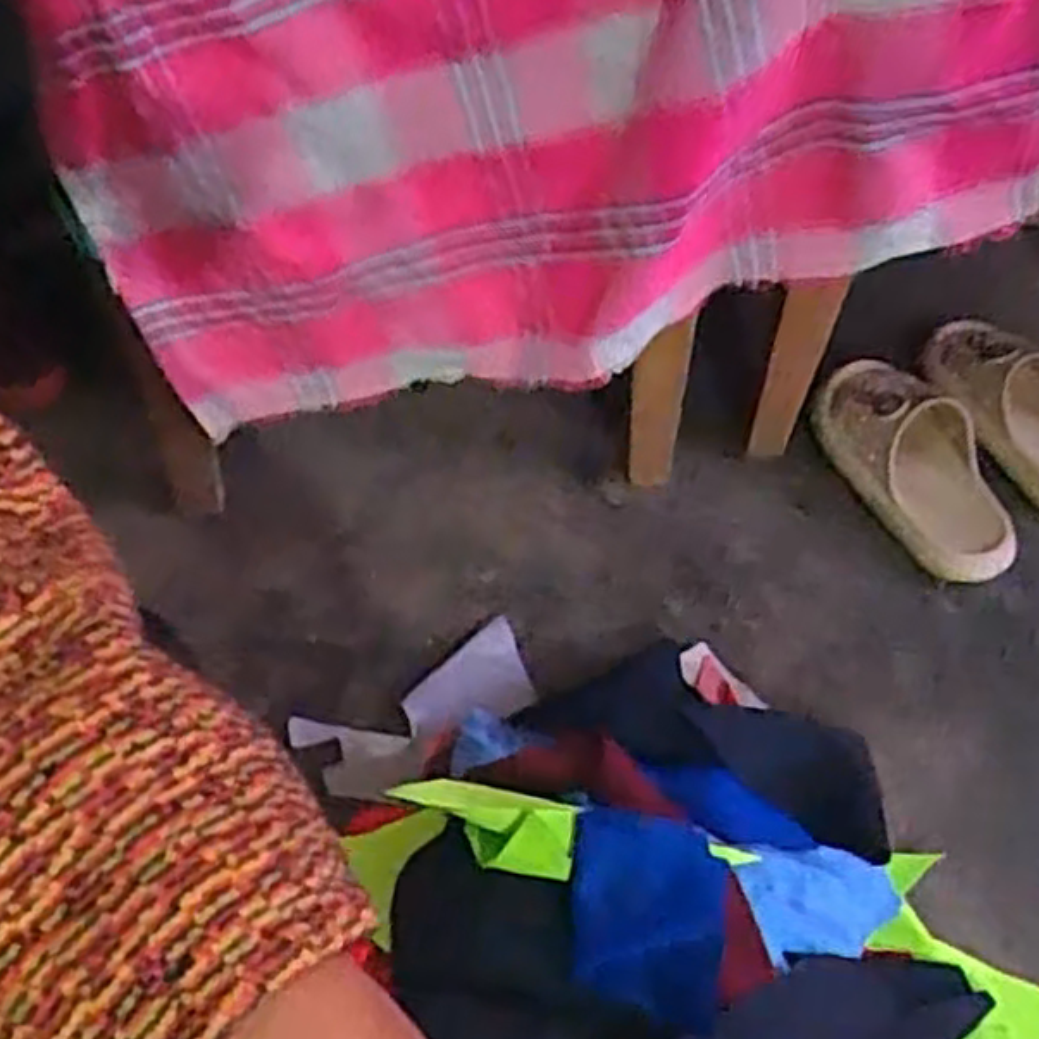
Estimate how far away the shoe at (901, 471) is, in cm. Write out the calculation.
Opposite edges: (839, 367), (1007, 569)
True span across the view: about 20.6 cm
Span in the image = sqrt((1007 - 839)^2 + (569 - 367)^2) = 263 px
Focal length: about 1200 px
Distance = focal length * true span / span in the image = 1200 * 20.6 / 263 = 94.0 cm
